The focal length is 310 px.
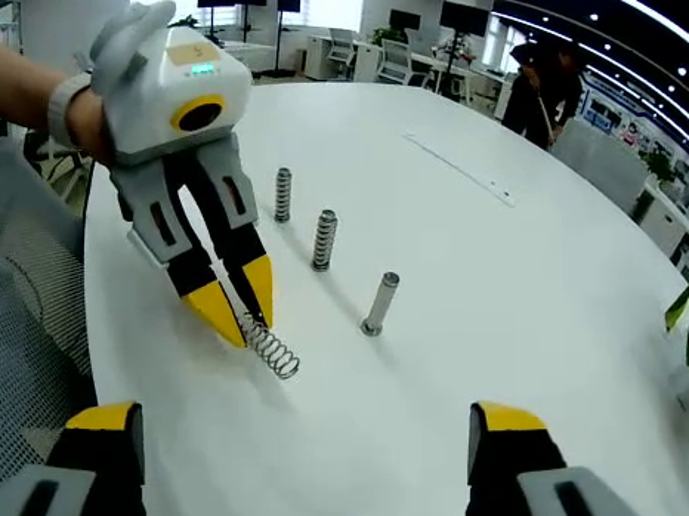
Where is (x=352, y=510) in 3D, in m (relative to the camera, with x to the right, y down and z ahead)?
(0.010, 0.151, 0.142)

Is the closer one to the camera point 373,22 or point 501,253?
point 501,253

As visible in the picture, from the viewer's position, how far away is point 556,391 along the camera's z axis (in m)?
0.222

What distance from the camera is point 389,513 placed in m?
0.143

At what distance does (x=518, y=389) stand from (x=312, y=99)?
75.5 cm

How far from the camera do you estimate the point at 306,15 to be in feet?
12.380

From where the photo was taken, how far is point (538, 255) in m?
0.375

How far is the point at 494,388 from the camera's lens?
22.1 cm

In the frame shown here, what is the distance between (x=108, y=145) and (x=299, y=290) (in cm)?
18.7

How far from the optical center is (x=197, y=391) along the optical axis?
0.593 feet

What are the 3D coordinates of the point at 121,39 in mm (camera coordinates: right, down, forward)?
(-91, -95, 82)

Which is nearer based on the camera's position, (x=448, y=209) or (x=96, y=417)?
(x=96, y=417)

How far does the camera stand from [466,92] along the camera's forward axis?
3426mm

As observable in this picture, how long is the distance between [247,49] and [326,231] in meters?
2.268

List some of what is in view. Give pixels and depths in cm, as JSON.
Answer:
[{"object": "bare metal pin", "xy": [379, 303], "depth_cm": 22.2}, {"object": "small steel spring", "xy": [269, 348], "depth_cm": 17.7}]

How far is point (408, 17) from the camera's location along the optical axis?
391.8 centimetres

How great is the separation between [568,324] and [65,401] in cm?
50.3

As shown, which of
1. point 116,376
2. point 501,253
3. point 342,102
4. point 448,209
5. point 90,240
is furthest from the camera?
point 342,102
